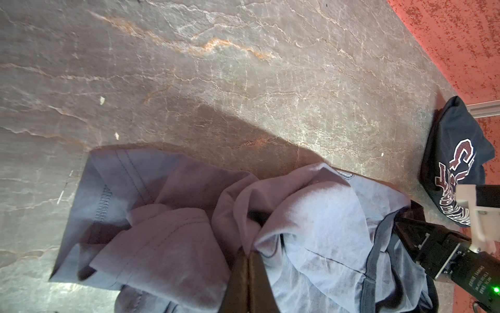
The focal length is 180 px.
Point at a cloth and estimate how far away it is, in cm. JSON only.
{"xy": [165, 214], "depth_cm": 13.4}
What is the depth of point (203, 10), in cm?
18.7
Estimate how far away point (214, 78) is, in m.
0.191
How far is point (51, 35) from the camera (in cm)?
13.4
